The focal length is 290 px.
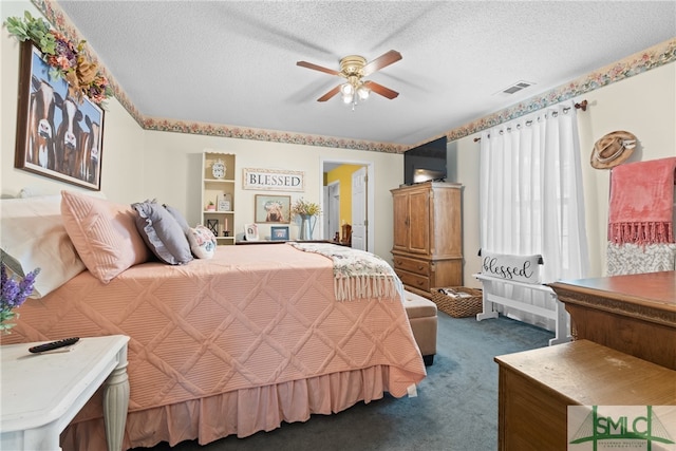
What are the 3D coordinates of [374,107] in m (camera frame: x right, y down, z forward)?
(0.43, -1.40, 3.49)

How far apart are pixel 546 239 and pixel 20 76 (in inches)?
163

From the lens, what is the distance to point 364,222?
524 cm

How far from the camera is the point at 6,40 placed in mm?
1397

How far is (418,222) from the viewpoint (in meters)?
4.27

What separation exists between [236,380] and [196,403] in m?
0.21

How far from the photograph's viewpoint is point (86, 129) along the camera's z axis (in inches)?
83.7

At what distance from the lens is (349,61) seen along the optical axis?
2400mm

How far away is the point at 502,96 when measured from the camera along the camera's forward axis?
321cm

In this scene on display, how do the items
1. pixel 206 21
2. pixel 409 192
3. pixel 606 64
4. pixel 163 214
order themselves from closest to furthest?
pixel 163 214
pixel 206 21
pixel 606 64
pixel 409 192

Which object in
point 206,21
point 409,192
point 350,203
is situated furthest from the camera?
point 350,203

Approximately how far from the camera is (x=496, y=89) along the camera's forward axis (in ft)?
9.89

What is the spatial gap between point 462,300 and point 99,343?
3352 millimetres

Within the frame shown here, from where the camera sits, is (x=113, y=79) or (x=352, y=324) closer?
(x=352, y=324)

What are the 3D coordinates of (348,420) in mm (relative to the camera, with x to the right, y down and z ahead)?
(55, 1074, 1619)

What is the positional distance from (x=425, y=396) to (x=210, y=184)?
3.75 metres

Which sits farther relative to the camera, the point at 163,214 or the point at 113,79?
the point at 113,79

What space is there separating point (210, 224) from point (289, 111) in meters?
1.95

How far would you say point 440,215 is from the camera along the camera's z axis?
13.4 feet

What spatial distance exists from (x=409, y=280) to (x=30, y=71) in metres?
4.30

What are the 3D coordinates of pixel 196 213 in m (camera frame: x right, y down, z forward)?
(-2.00, -0.16, 4.17)

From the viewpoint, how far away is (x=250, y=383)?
1.50 m
